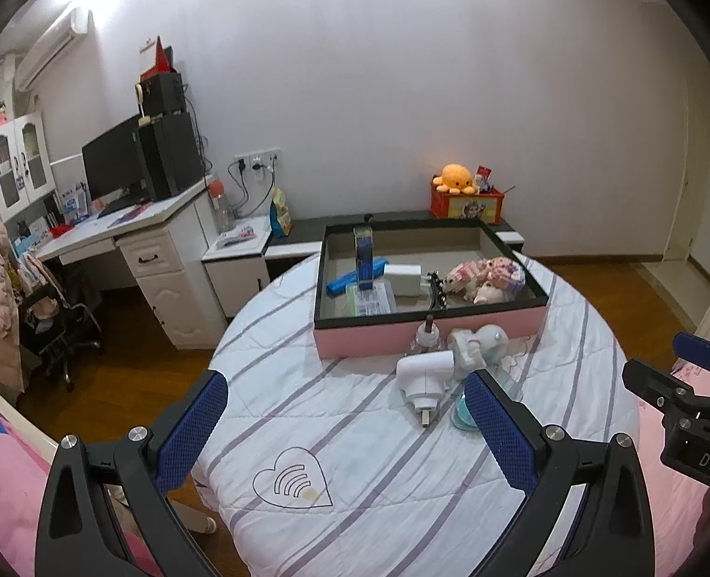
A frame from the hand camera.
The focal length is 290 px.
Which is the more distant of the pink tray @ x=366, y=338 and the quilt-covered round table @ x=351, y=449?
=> pink tray
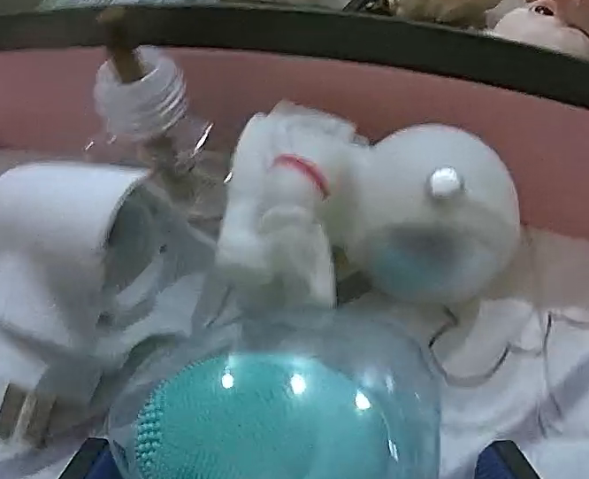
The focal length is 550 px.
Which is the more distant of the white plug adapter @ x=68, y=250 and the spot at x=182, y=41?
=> spot at x=182, y=41
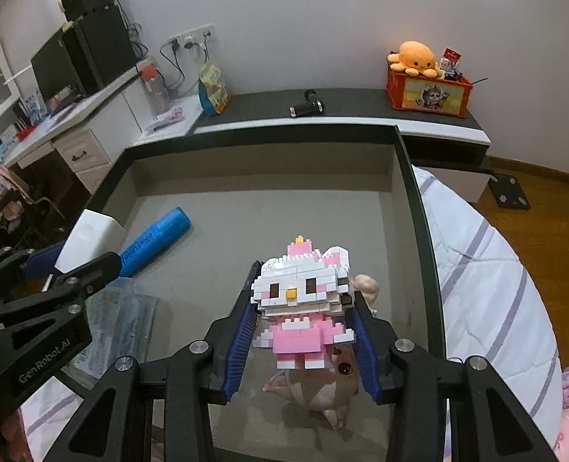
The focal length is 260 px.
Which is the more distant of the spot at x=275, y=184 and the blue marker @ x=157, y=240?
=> spot at x=275, y=184
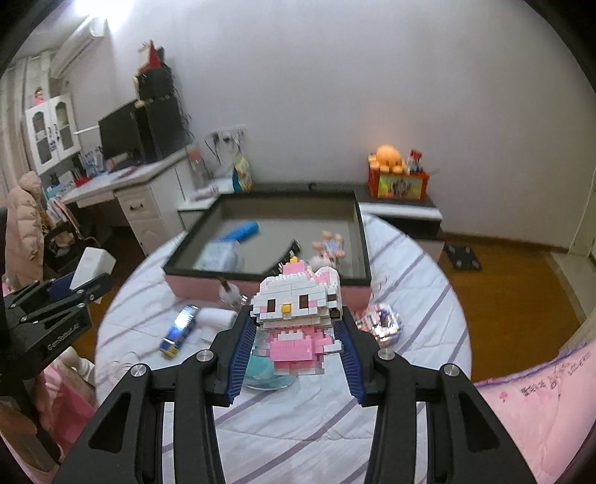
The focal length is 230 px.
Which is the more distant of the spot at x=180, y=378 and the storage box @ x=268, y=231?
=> storage box @ x=268, y=231
